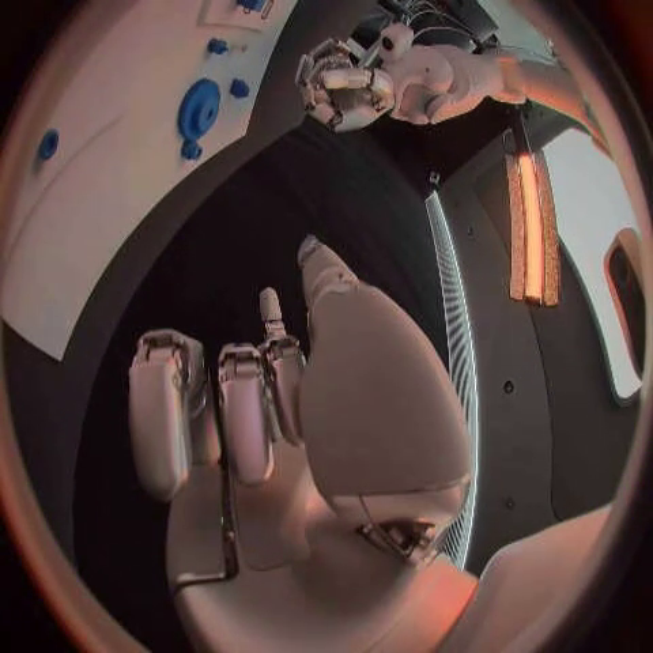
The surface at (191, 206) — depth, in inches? 9.6 inches.
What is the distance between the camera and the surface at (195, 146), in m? The surface at (195, 146) sits about 0.148 metres away.
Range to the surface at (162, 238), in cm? Looks like 20.6 centimetres.
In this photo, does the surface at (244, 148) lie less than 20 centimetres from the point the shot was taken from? no
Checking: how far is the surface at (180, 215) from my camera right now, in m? About 0.226 metres from the camera.
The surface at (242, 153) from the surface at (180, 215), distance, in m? The distance is about 0.186 metres.
